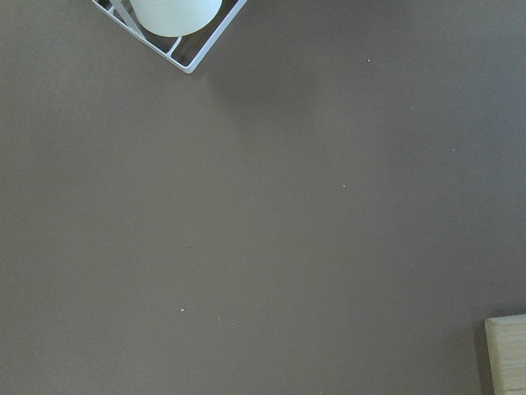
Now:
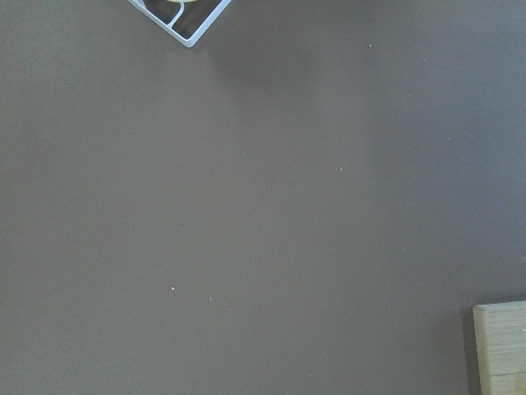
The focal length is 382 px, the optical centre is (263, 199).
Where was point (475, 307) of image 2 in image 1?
[487, 320]
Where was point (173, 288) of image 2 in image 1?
[182, 309]
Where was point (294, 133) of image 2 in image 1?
[295, 153]
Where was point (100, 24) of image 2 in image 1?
[103, 56]
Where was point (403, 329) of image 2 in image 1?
[413, 345]
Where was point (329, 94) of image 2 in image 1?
[329, 111]
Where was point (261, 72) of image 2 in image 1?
[260, 94]
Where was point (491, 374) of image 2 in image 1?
[504, 389]
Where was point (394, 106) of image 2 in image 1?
[396, 120]
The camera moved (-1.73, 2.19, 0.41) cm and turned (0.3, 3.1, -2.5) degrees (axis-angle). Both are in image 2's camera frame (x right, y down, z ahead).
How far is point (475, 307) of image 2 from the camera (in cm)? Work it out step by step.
In image 1: (487, 320)
Lens distortion: small
Corrected for the turn = (487, 320) rotated by (-0.3, -3.1, 2.5) degrees = (455, 328)
Parallax in y = 328 - 307 = 21 px
Pixels from centre = 328 - 199 = 129 px
Depth = (focal length * move down - pixels from centre * move ahead) / parallax = (382 * 2.19 - 129 * 0.41) / 21 = (836.58 - 52.89) / 21 = 783.69 / 21 = 37.3 cm
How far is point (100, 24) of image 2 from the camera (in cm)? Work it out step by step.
In image 1: (103, 56)
Lens distortion: small
Corrected for the turn = (103, 56) rotated by (-0.3, -3.1, 2.5) degrees = (85, 47)
Parallax in y = 47 - 24 = 23 px
Pixels from centre = 47 - 199 = -152 px
Depth = (focal length * move down - pixels from centre * move ahead) / parallax = (382 * 2.19 - (-152) * 0.41) / 23 = (836.58 - (-62.32)) / 23 = 898.9 / 23 = 39.1 cm
